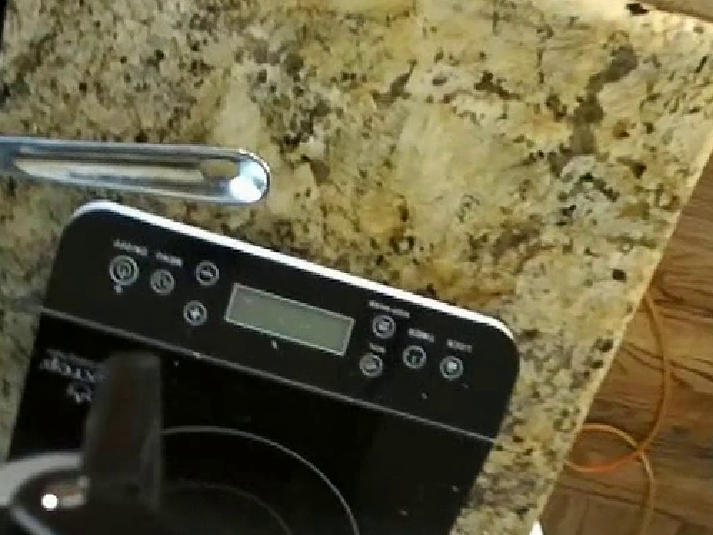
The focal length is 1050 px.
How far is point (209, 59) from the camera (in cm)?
61.8
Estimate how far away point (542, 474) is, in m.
0.745
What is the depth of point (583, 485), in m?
1.909
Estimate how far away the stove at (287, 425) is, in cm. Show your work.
Real span ≈ 29.0 cm
Edges: (34, 345), (472, 484)
Span in pixels = √((472 − 34)² + (484 − 345)²) = 460 px
Distance = focal length × real span ÷ span in pixels = 1050 × 29.0 ÷ 460 = 66.2 cm
